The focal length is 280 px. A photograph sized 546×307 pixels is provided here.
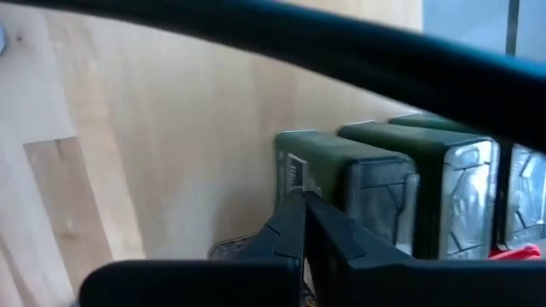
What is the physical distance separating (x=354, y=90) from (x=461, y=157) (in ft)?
0.277

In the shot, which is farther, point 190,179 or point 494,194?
point 190,179

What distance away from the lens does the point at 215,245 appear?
169mm

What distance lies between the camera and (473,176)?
110 millimetres

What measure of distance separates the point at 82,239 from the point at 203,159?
217 mm

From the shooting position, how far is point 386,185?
0.344 ft

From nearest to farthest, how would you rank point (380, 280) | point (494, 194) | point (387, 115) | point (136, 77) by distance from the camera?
1. point (380, 280)
2. point (494, 194)
3. point (136, 77)
4. point (387, 115)

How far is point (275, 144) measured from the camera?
0.167m

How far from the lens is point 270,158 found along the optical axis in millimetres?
169

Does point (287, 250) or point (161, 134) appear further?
point (161, 134)

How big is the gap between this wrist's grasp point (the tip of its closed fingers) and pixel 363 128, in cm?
7.4

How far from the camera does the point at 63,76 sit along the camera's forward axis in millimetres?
250

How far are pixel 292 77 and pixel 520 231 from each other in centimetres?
13.6

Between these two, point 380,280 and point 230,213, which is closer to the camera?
point 380,280

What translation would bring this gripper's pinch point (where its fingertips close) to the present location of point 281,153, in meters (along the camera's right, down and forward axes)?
(-0.009, -0.019, 0.051)

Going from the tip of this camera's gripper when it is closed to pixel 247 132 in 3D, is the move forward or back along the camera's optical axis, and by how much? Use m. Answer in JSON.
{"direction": "forward", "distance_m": 0.053}

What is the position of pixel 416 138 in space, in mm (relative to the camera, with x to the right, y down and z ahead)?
(62, -7, 122)

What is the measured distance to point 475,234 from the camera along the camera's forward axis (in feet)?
0.380

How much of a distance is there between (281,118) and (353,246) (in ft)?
0.370

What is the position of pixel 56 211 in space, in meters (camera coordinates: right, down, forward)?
(-0.218, 0.056, 0.269)

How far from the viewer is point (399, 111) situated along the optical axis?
0.189 metres

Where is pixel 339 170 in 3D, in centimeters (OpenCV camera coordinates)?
(2.3, 0.6, 10.5)

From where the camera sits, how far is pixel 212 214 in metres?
0.165

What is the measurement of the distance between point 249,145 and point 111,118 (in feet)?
0.241

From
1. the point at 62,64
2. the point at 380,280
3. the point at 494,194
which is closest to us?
the point at 380,280

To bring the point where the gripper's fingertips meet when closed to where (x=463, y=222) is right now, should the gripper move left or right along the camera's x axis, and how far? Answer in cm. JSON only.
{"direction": "right", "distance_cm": 6.6}

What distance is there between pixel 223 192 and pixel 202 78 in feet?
0.217
